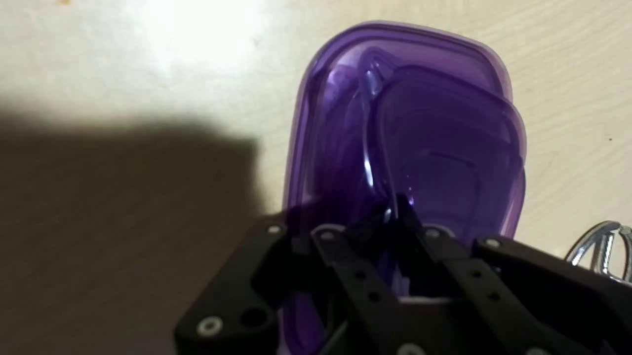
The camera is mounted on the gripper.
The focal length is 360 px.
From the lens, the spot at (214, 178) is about 7 in away.
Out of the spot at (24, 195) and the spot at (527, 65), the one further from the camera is the spot at (527, 65).
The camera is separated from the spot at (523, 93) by 10 in.
